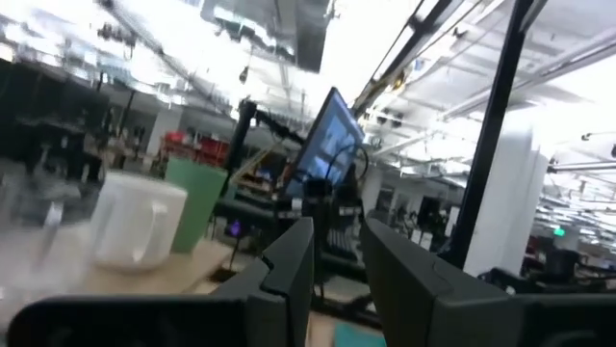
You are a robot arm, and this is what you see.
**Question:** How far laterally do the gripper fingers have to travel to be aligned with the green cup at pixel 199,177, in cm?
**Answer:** Left 17.2 cm.

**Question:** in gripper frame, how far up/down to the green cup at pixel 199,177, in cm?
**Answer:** Down 10.0 cm.

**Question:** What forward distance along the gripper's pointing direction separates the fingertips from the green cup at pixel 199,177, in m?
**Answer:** About 0.325 m.

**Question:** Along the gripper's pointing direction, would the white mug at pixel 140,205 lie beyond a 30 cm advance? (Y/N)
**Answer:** N.

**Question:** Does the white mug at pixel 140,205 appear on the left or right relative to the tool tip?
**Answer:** Left.

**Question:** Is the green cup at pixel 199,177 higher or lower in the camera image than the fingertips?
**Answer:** Higher.

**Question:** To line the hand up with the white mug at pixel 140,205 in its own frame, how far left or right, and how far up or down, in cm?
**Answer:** Left 18.5 cm and down 8.0 cm.

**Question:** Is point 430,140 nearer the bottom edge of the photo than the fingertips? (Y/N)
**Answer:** N.

